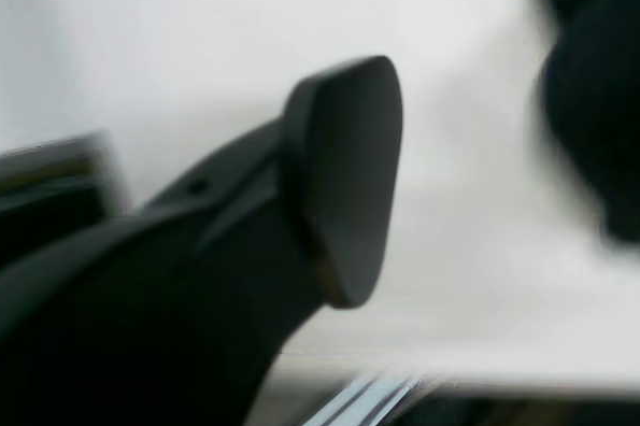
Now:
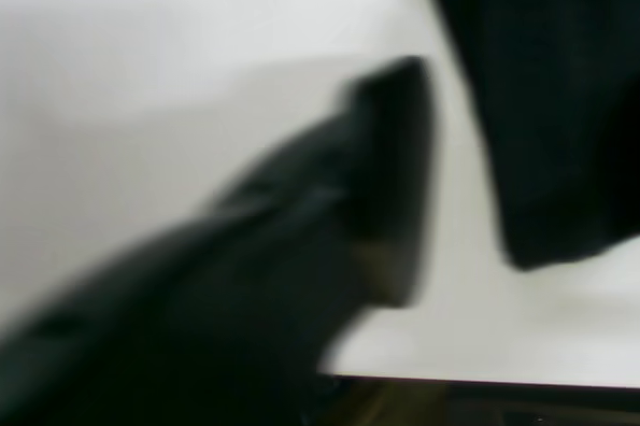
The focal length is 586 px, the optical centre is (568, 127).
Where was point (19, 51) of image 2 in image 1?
hidden
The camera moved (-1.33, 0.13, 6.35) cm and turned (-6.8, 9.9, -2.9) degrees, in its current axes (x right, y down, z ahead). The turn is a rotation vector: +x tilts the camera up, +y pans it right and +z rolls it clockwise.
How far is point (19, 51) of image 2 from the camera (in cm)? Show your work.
In image 1: hidden, so can't triangulate
Depth: about 18.4 cm
